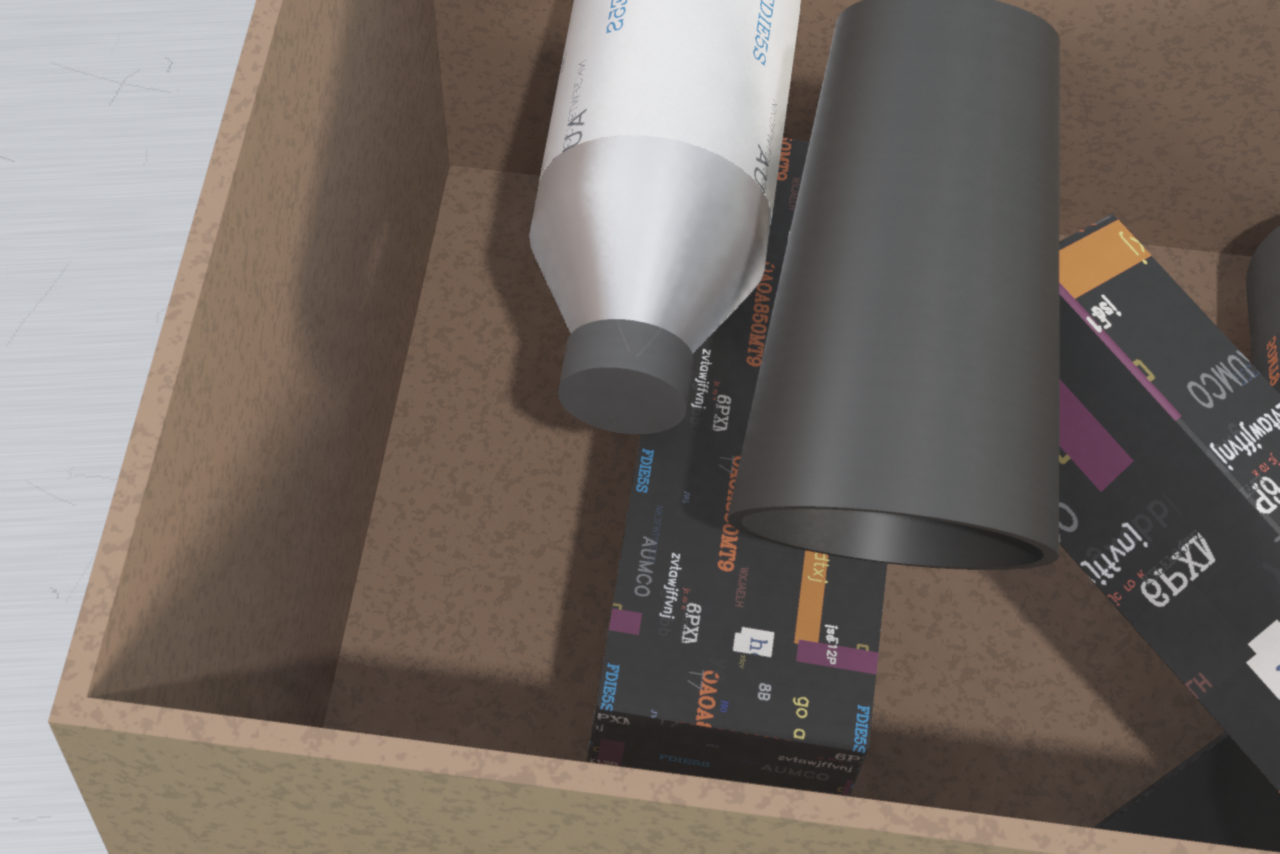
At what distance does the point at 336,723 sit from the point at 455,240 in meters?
0.16

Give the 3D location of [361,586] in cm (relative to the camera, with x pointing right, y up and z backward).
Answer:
(-7.8, -4.5, -70.4)

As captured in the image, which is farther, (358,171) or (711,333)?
(358,171)

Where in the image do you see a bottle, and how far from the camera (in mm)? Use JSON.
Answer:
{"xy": [658, 192], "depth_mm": 577}

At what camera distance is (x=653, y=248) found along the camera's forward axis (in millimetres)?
577

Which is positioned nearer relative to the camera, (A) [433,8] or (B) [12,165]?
(A) [433,8]

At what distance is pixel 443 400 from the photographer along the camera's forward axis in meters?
0.74

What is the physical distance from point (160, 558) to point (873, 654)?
0.18 m

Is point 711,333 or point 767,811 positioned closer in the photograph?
point 767,811

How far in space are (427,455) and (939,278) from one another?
25.7 cm

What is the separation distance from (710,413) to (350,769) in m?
0.19

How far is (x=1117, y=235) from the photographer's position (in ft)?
1.88

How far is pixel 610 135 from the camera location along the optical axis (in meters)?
0.59

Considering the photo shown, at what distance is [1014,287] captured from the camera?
19.99 inches

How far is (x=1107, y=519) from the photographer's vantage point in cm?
55.7

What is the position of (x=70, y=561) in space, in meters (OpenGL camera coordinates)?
(-0.161, -0.038, -0.711)

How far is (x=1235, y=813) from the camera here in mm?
655

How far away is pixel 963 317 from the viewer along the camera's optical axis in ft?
1.64
